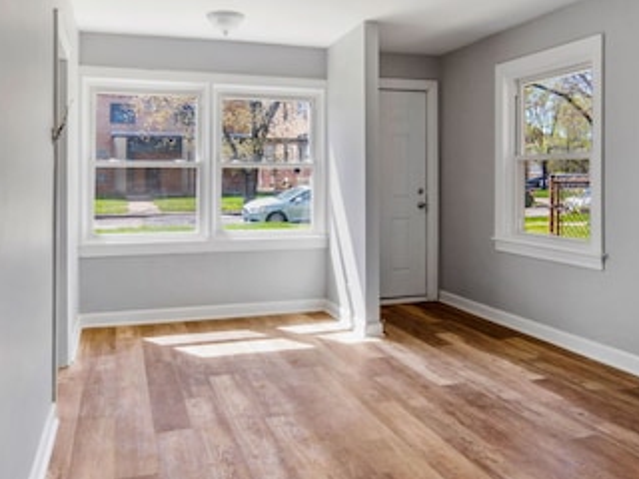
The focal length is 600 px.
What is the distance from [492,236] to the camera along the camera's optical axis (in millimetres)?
5155

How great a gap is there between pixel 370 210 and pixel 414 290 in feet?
5.05

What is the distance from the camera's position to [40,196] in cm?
249

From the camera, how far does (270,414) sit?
313 centimetres

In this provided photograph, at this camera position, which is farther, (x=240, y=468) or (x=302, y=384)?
(x=302, y=384)

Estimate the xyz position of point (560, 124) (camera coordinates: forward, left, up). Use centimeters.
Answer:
(451, -178, 86)

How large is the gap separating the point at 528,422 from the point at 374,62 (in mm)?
2811

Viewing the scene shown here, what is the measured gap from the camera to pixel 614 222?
13.1 feet

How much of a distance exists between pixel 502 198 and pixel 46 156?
11.8 ft

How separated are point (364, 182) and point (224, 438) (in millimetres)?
2417

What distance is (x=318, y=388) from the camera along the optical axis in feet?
11.6

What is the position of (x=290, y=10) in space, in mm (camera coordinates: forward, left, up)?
(4204, 211, 1625)

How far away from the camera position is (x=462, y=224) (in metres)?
5.59

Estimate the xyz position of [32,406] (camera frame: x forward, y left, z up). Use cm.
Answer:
(235, 113, -65)

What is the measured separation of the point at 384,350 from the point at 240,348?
1.02m

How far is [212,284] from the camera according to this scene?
17.0ft

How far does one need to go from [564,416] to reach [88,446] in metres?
2.33

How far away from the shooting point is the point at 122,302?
16.2 ft

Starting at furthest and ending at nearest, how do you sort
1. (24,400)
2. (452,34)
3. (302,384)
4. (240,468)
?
1. (452,34)
2. (302,384)
3. (240,468)
4. (24,400)

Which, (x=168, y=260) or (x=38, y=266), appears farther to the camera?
(x=168, y=260)

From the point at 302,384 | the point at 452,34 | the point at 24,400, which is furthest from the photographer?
the point at 452,34

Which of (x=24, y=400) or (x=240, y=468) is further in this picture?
(x=240, y=468)

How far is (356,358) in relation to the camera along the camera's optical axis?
4121 millimetres
